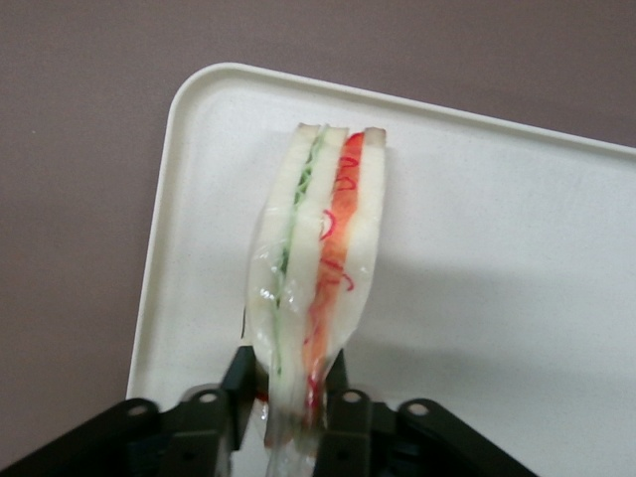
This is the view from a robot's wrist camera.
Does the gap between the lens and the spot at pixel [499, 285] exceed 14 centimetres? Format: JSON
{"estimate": true}

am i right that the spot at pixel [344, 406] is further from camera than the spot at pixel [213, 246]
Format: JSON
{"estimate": false}

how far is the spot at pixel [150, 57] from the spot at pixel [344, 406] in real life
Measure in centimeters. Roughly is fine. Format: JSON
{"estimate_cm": 21}

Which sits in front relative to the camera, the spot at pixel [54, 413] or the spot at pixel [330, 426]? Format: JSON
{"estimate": "spot at pixel [330, 426]"}

